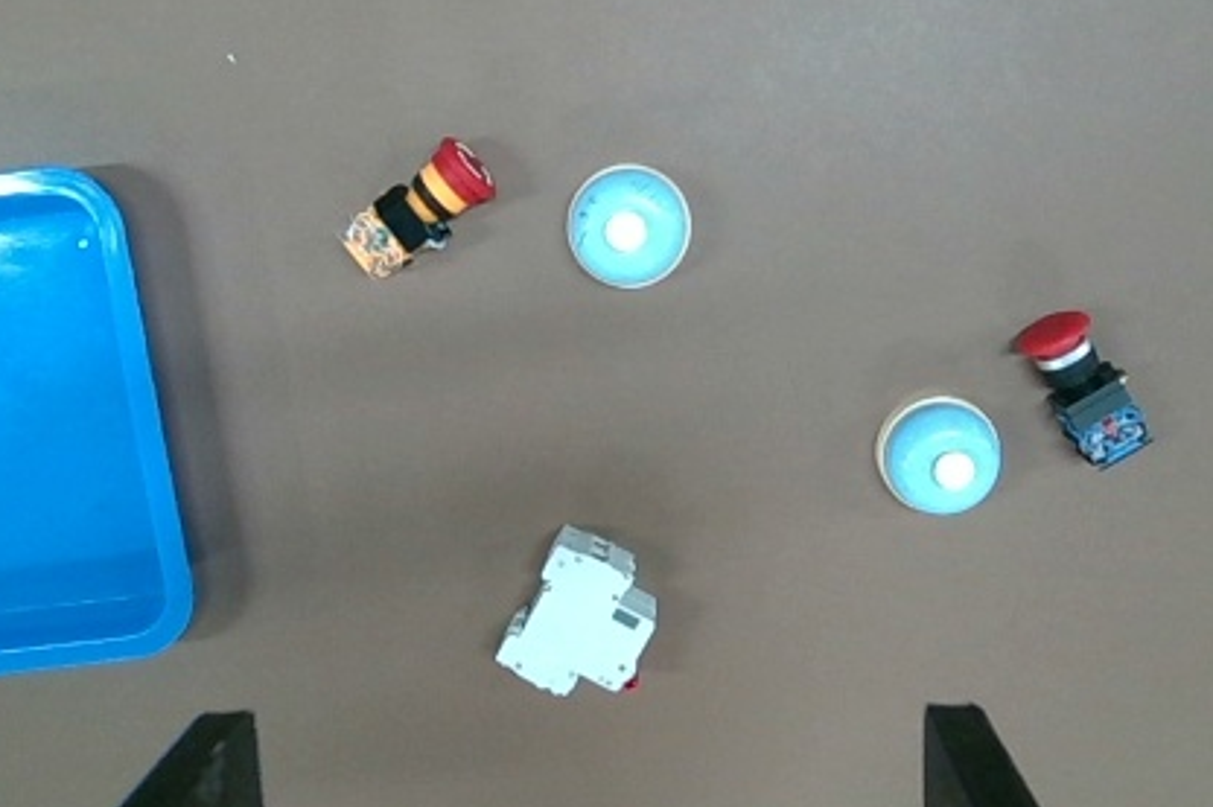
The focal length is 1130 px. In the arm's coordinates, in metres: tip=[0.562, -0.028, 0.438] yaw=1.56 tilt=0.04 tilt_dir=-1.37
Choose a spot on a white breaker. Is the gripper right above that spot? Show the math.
White breaker: at (584, 627)
Going straight down, the gripper lands at: (668, 328)
Gap right in the picture ≈ -0.045 m
Gap up in the picture ≈ -0.154 m
Picture right, in the arm's axes = (cos(yaw), sin(yaw)) = (cos(1.56), sin(1.56)) = (0.011, 1.000)
Picture up, in the arm's axes = (-sin(yaw), cos(yaw)) = (-1.000, 0.011)
Move = gap right × picture right + gap up × picture up = -0.045 × (0.011, 1.000) + (-0.154) × (-1.000, 0.011) = (0.154, -0.047) m
Target = tip + move = (0.562, -0.028) + (0.154, -0.047) = (0.716, -0.075) m
Length of the move = √(0.154² + (-0.047)²) = 0.161 m
Lined up (within 0.02 m)? 0.161 ≥ 0.02, so no
